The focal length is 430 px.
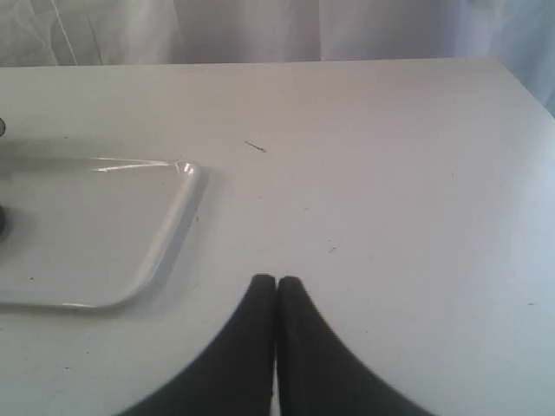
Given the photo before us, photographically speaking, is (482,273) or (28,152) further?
(28,152)

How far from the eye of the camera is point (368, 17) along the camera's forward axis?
2.214 ft

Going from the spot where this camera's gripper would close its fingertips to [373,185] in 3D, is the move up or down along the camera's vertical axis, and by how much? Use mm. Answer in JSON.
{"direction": "up", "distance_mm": 35}

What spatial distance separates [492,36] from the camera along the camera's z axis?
0.667m

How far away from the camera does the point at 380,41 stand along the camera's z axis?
692mm

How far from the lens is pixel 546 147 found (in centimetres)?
44.3

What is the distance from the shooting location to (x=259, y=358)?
0.076 metres

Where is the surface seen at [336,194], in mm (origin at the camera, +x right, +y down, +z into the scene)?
(58, 6, 407)

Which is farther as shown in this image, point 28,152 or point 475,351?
point 28,152

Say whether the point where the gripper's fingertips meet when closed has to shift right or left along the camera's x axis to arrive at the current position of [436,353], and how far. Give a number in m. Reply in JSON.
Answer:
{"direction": "right", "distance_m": 0.100}

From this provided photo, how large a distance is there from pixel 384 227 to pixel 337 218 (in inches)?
1.60

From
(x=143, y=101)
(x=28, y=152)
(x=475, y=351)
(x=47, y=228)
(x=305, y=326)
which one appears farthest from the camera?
(x=143, y=101)

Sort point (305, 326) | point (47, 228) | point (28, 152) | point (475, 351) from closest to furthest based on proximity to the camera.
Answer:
point (305, 326)
point (475, 351)
point (47, 228)
point (28, 152)

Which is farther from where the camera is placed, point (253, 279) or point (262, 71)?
point (262, 71)

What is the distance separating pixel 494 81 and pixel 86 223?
1.753 feet

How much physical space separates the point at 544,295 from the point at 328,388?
0.293m

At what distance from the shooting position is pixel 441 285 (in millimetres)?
310

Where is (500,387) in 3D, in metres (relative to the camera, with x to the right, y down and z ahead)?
(0.129, 0.115, 0.248)

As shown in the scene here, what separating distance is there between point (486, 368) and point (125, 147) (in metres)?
0.427

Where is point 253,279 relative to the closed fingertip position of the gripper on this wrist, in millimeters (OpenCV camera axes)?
(-17, 37, 203)

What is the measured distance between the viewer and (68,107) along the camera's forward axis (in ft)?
2.044

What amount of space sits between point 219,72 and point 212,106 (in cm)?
12.8

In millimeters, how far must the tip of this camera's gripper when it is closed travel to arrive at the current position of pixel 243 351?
43

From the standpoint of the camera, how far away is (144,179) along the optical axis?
1.481ft

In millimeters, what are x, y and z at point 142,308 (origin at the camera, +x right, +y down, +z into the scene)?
(-98, 88, 315)

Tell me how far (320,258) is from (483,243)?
12.9 cm

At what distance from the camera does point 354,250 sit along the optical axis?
0.344 m
